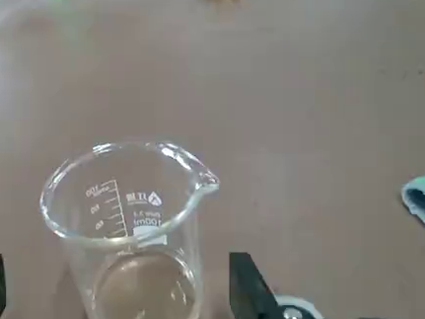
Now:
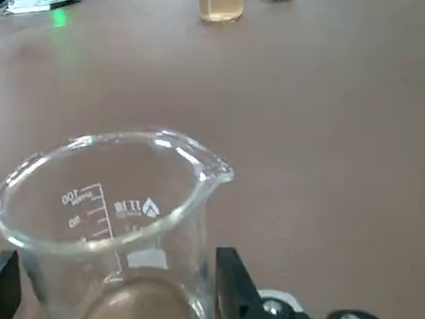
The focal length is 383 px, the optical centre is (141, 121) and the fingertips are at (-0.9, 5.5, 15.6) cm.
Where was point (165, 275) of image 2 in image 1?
[165, 249]
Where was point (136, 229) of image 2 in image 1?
[143, 215]
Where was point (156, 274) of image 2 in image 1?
[158, 249]
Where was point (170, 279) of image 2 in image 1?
[169, 252]
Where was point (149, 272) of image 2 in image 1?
[153, 247]
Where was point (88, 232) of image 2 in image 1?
[105, 216]
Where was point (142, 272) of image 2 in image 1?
[147, 248]
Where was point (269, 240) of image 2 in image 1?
[256, 223]
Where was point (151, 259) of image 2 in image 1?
[155, 240]
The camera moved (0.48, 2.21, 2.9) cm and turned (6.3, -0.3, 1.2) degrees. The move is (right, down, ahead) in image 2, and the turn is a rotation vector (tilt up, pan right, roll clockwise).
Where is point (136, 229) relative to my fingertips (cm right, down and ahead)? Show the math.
Match in image 1: (143, 215)
Lens distortion: small
With the camera's turn undone = (143, 215) rotated by (-6.3, 0.3, -1.2) degrees = (148, 261)
Disparity in y = 261 - 229 = 32 px
Pixels from centre = 261 - 121 = 140 px
Depth = (focal length * move down - pixels from centre * move ahead) / disparity = (383 * 2.21 - 140 * 2.9) / 32 = (846.43 - 406) / 32 = 440.43 / 32 = 13.8 cm
Right of the camera = (x - centre x) * depth / focal length = (136 - 141) * 13.8 / 383 = -0.2 cm
Down from the camera = (y - centre y) * depth / focal length = (229 - 121) * 13.8 / 383 = 3.9 cm
From the fingertips = (right, down, depth) - fingertips = (-0.2, 3.9, 13.8) - (-0.9, 5.5, 15.6) = (0.7, -1.6, -1.8) cm
If I closed now, would that point be between the fingertips? maybe
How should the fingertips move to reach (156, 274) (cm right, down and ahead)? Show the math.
Match in image 1: (158, 249)
Lens distortion: small
With the camera's turn undone = (158, 249) rotated by (-6.3, 0.3, -1.2) degrees = (164, 297)
Disparity in y = 297 - 274 = 23 px
Pixels from centre = 297 - 121 = 176 px
Depth = (focal length * move down - pixels from centre * move ahead) / disparity = (383 * 2.21 - 176 * 2.9) / 23 = (846.43 - 510.4) / 23 = 336.03 / 23 = 14.6 cm
Right of the camera = (x - centre x) * depth / focal length = (156 - 141) * 14.6 / 383 = 0.6 cm
Down from the camera = (y - centre y) * depth / focal length = (274 - 121) * 14.6 / 383 = 5.8 cm
From the fingertips = (right, down, depth) - fingertips = (0.6, 5.8, 14.6) - (-0.9, 5.5, 15.6) = (1.5, 0.3, -1.0) cm
If I closed now, would that point be between the fingertips? yes
